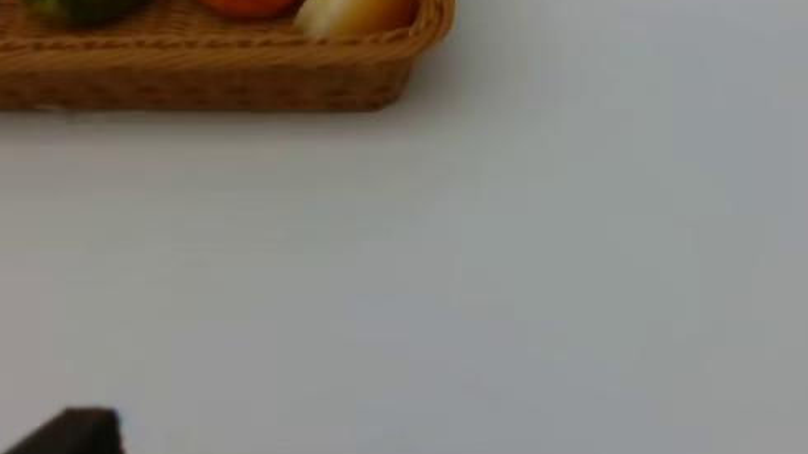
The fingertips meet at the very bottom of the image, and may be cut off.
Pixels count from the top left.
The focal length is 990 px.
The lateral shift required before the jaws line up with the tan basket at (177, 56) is 14 cm left.
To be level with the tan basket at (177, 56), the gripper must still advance 37 cm.
